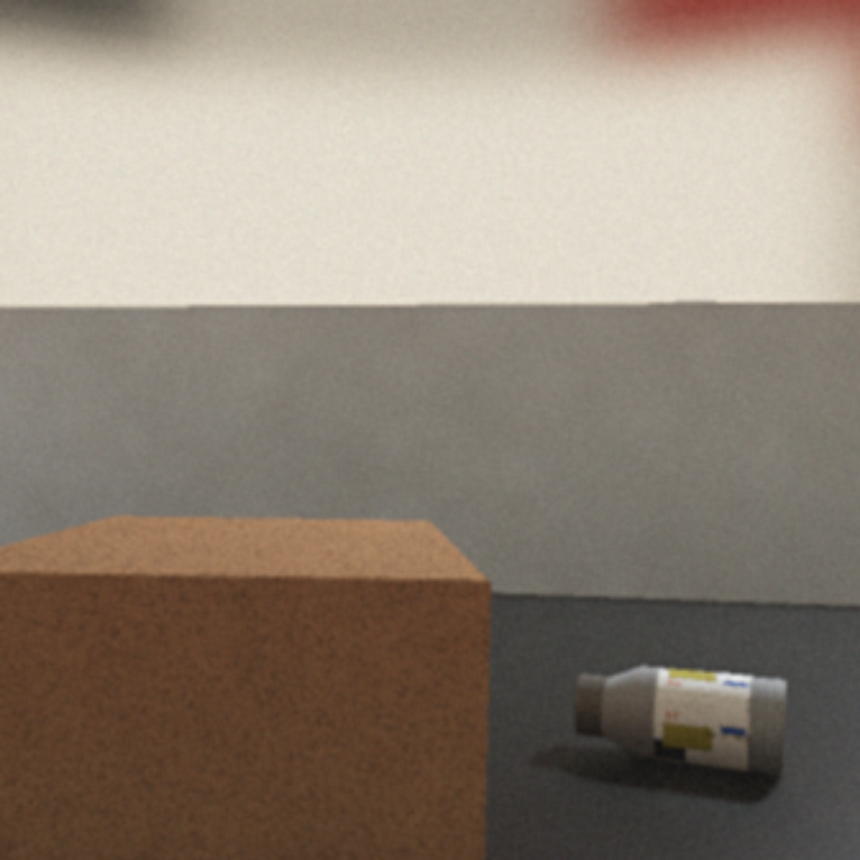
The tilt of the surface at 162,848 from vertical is 0 degrees.
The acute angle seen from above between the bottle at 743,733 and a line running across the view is 19 degrees.
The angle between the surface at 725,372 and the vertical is 0 degrees.
